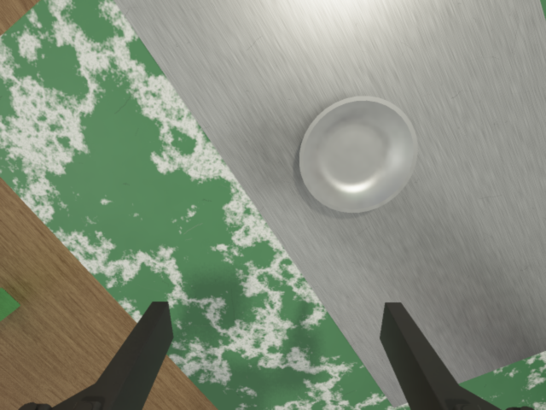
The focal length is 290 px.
How far is the bowl at pixel 358,154 laterally from where the fingertips are? Measure in centimeters. Return JSON. Use signs: + is right. -> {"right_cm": 6.4}
how far do the fingers have to go forward to get to the point at 328,132
Measure in centimeters. Return JSON. -> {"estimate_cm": 12.5}
Do you know how far the fingertips are from the point at 432,131? Measure in centimeters. Return JSON. -> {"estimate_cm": 18.8}
For the gripper to line up with the bowl at pixel 358,154, what vertical move in the end effector's frame is needed? Measure in centimeters. Return JSON. Count up as positive. -> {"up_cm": 5.1}
